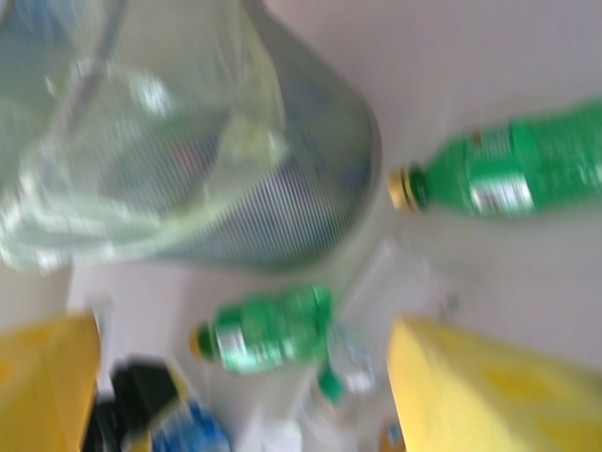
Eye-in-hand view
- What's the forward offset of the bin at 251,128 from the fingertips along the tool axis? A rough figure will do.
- roughly 19 cm
